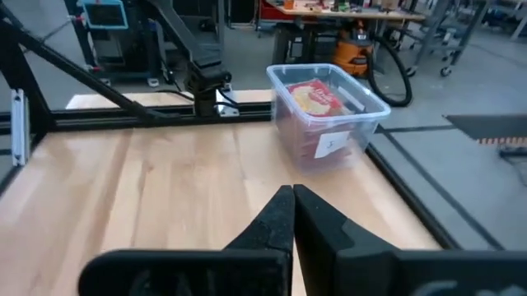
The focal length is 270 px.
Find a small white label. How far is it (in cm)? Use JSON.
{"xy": [332, 142], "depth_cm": 50.4}
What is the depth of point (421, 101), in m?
2.86
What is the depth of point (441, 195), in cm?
174.9
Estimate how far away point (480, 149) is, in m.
2.22
